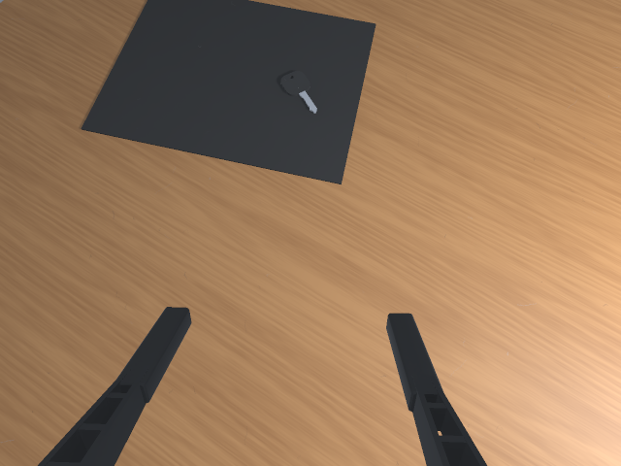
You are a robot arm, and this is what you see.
Input: For alignment with the spot at 62,340, would you move the gripper left or right?
A: right
B: left
Output: B
Input: How far do I need to slide sideways to line up with the spot at 50,115?
A: right 10.1 inches
B: left 10.1 inches
Output: B
Input: I need to know whether the key at pixel 298,87 is less than 5 inches from the hand's fingertips.
A: No
B: Yes
Output: A
Input: What's the left/right, up/down, in/out move that gets the jaws onto the spot at 59,149?
A: right 9.4 inches, down 1.0 inches and forward 8.3 inches
B: left 9.4 inches, up 1.0 inches and forward 8.3 inches
C: right 9.4 inches, up 1.0 inches and forward 8.3 inches
D: left 9.4 inches, down 1.0 inches and forward 8.3 inches
Output: B
